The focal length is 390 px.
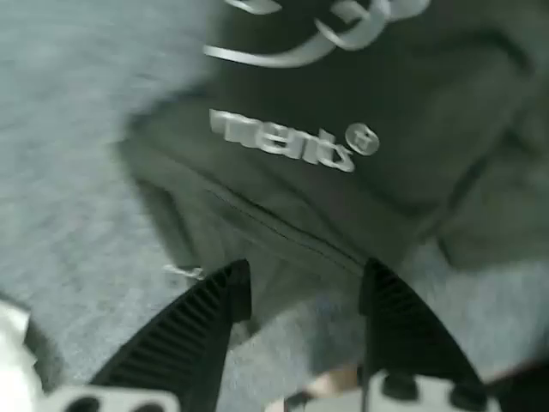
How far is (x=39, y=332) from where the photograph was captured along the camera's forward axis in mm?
248

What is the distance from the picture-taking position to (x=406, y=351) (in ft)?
0.29

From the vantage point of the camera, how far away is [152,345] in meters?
0.09

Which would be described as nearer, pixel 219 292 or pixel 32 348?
pixel 219 292

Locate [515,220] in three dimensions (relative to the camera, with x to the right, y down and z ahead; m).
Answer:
(0.136, 0.007, 0.219)

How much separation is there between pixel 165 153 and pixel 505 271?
0.21m

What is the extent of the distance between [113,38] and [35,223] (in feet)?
0.38

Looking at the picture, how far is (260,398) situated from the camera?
253 millimetres

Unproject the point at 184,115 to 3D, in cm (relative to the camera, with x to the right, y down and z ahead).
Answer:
(-4.9, -5.0, 21.2)

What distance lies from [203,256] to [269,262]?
0.04 meters

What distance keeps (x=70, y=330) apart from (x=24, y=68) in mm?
158

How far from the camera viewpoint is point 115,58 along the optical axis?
0.680ft

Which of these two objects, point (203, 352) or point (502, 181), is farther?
point (502, 181)

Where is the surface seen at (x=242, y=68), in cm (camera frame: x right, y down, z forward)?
(-1.6, -7.3, 20.5)

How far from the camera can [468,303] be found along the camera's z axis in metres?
0.23

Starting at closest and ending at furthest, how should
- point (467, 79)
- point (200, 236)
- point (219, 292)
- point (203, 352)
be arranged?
point (203, 352), point (219, 292), point (467, 79), point (200, 236)

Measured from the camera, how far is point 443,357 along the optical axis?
0.09m

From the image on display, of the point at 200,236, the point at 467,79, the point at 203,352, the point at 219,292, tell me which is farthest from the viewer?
the point at 200,236

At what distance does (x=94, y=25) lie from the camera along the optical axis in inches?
8.05

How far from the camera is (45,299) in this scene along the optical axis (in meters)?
0.24

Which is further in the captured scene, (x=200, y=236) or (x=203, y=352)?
(x=200, y=236)

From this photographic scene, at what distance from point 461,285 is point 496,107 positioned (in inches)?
4.05

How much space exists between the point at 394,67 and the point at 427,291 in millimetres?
130
